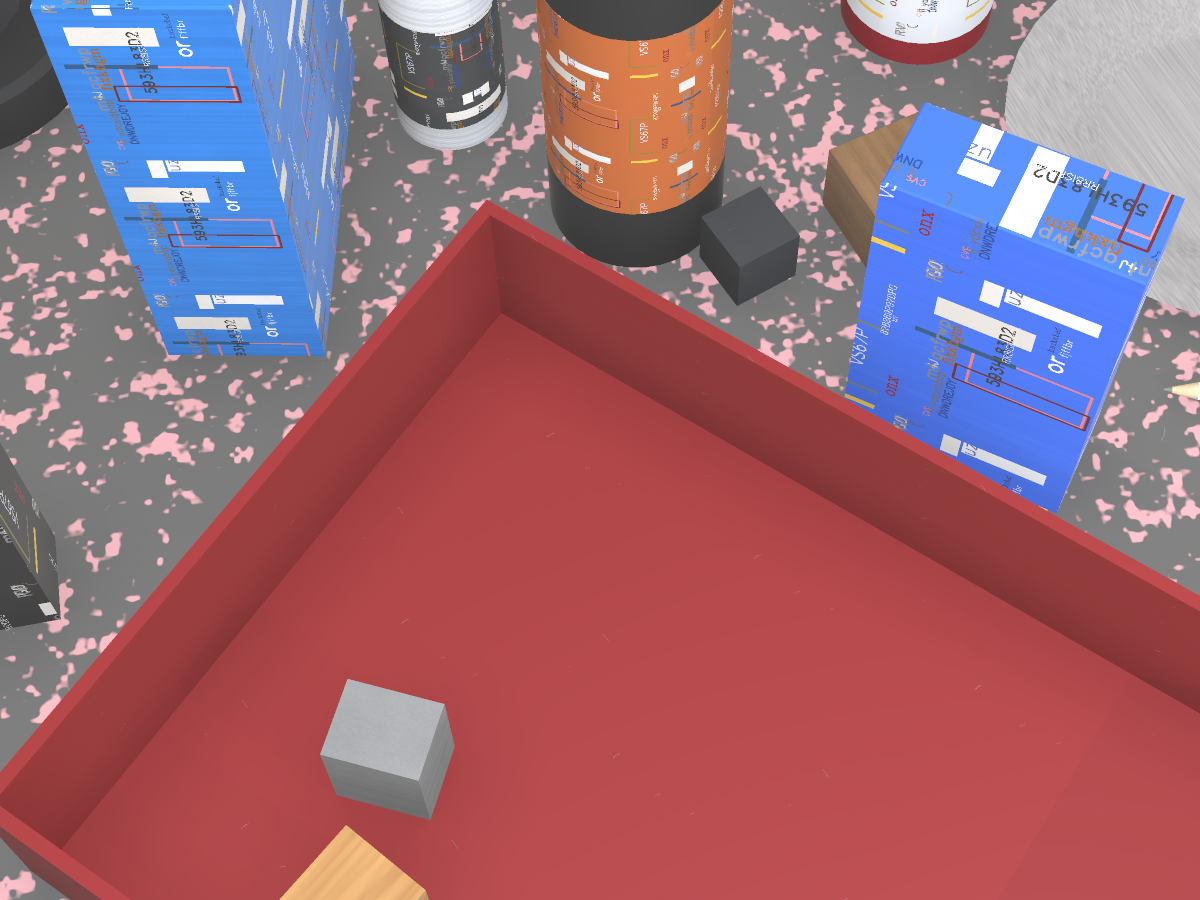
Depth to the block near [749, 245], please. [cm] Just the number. 84.6
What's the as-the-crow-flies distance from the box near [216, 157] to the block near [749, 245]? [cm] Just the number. 23.0
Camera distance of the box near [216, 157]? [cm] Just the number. 73.7
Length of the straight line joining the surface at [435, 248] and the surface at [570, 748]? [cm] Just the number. 23.9
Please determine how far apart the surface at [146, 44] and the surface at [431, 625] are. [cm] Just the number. 25.0
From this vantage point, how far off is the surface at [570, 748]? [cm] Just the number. 77.1
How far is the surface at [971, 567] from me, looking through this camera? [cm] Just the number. 79.1
